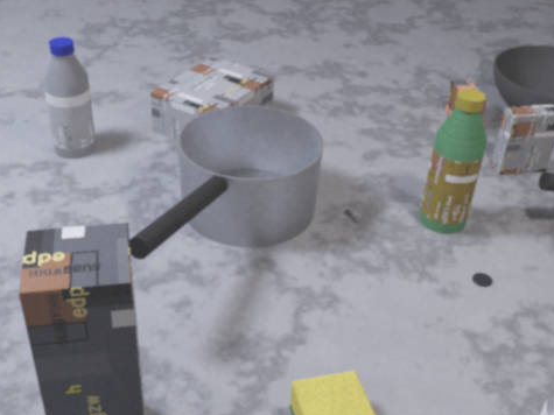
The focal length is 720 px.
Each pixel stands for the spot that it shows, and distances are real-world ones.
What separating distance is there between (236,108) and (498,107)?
46.6cm

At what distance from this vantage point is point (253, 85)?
1022 millimetres

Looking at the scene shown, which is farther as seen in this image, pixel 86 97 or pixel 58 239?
pixel 86 97

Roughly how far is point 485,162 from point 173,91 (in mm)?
444

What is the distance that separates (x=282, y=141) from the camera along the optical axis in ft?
3.020

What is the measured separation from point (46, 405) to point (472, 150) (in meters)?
0.519

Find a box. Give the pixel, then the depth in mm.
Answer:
[85, 346], 493 mm

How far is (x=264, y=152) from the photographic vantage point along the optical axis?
940 millimetres

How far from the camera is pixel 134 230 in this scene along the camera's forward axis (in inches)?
33.17

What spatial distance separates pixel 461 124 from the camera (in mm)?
794

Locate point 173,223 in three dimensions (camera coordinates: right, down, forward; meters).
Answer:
(-0.097, 0.015, 0.673)

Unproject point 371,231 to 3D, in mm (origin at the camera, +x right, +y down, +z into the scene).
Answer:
(113, 29, 864)

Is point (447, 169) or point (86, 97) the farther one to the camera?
point (86, 97)

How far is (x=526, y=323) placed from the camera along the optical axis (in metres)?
0.750

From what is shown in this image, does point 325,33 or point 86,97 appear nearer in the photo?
point 86,97

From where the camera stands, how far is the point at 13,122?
40.57 inches

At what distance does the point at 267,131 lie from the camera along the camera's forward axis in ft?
3.022

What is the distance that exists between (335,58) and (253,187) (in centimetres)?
55.7
